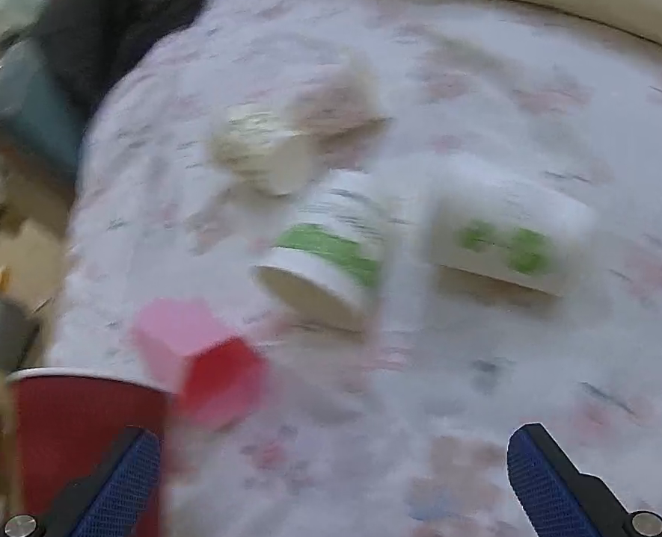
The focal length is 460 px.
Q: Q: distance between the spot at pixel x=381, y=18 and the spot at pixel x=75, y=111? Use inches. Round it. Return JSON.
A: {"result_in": 19}
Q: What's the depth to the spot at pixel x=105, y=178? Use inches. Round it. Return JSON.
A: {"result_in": 21}
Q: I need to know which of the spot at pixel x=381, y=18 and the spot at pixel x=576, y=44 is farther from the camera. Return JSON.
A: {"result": "spot at pixel x=381, y=18"}
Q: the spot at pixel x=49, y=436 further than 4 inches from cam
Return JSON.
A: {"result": true}
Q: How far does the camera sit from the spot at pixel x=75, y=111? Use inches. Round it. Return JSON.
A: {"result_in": 24}
